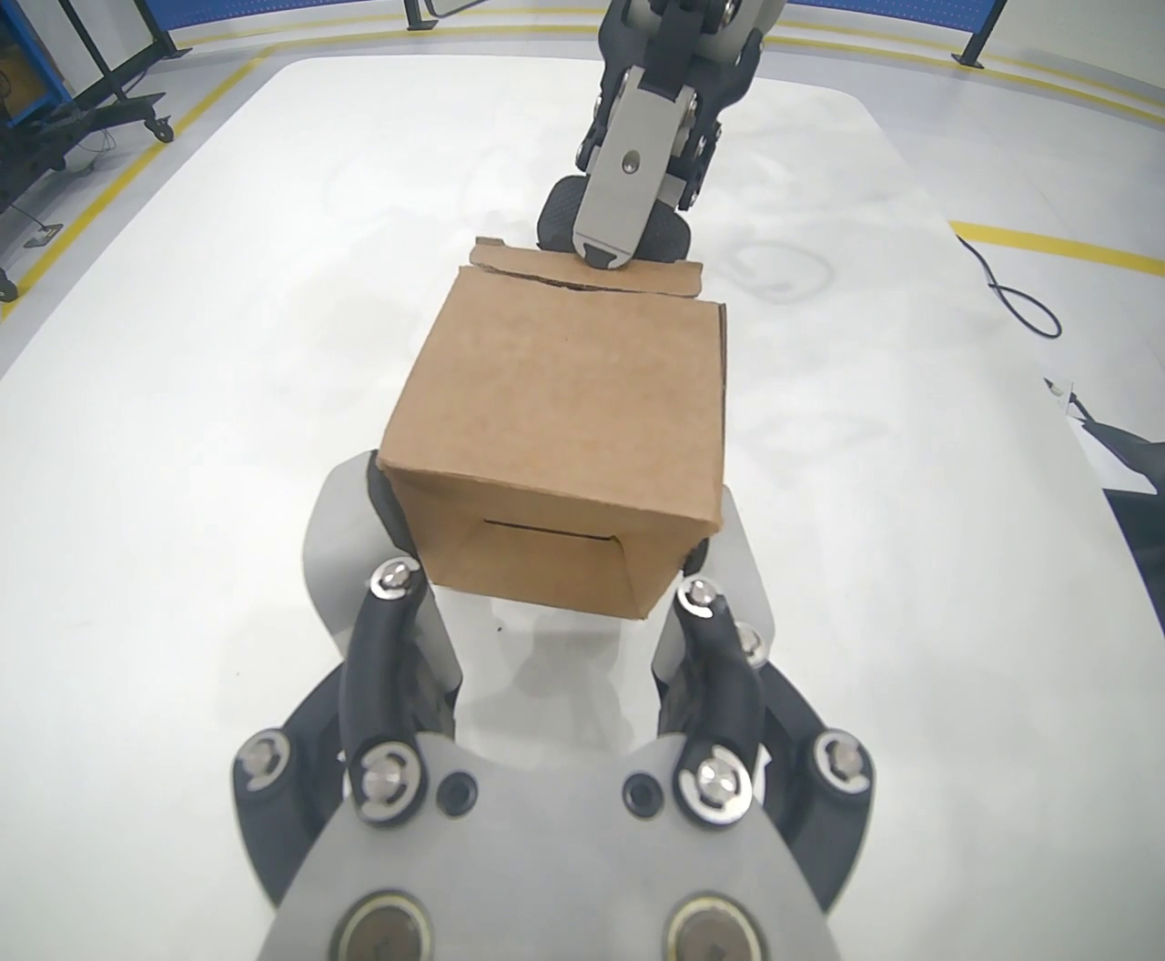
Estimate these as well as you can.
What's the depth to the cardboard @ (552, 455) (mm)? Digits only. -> 93
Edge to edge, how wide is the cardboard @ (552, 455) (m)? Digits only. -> 0.075
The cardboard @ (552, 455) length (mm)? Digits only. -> 115
